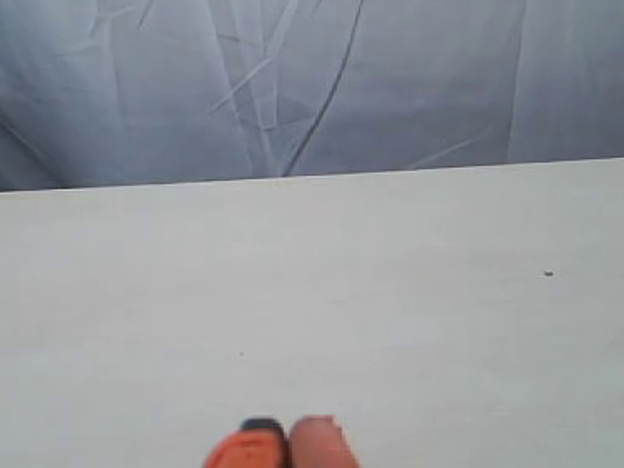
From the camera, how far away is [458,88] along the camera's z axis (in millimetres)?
840

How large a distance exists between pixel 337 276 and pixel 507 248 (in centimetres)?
13.1

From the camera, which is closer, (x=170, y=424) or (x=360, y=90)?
(x=170, y=424)

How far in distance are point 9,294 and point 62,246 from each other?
0.234ft

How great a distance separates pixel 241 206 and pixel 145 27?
0.776 feet

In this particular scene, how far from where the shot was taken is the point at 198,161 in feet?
2.794

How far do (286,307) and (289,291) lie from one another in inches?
0.83

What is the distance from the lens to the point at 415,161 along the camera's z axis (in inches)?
34.48

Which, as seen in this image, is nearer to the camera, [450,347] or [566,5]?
[450,347]

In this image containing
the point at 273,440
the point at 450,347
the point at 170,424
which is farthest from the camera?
the point at 450,347

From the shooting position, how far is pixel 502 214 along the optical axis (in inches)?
25.49

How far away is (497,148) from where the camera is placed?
878 mm

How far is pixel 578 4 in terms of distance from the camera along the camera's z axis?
808mm

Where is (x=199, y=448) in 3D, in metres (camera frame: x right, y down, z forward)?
(-0.055, 0.106, 0.399)

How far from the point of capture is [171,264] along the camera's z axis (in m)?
0.567

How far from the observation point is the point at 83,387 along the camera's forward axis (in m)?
0.442

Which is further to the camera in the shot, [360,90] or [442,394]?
[360,90]

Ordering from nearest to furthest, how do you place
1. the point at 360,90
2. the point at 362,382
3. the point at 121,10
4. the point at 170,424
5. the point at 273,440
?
1. the point at 273,440
2. the point at 170,424
3. the point at 362,382
4. the point at 121,10
5. the point at 360,90

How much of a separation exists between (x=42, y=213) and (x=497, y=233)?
35.2cm

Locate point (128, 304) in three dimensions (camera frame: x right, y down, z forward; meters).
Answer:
(-0.118, 0.045, 0.519)

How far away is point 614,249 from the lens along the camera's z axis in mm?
595

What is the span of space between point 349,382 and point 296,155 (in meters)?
0.442

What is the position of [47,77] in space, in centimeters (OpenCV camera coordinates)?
(-26.2, -15.5, 80.8)
